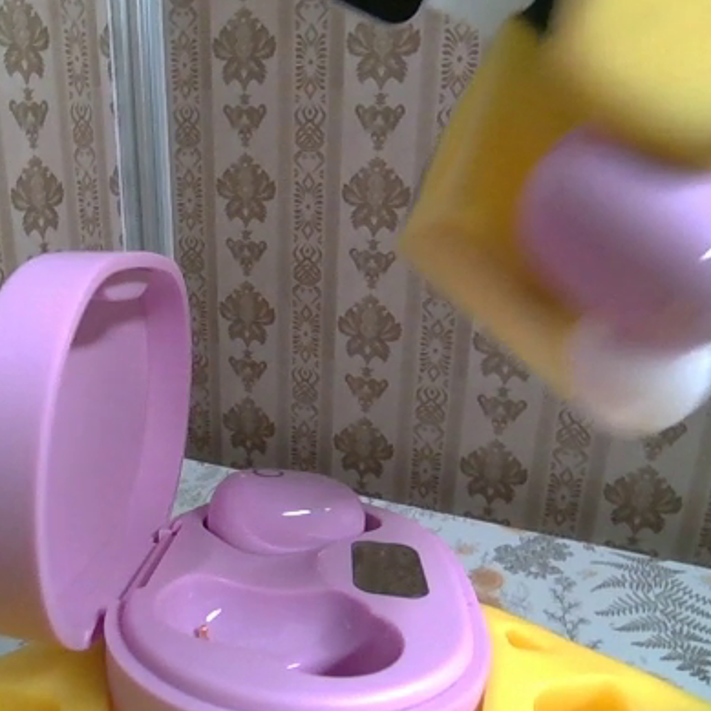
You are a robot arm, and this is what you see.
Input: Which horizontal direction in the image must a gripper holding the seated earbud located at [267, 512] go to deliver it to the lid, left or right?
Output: Left
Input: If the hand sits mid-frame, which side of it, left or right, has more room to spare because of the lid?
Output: Right
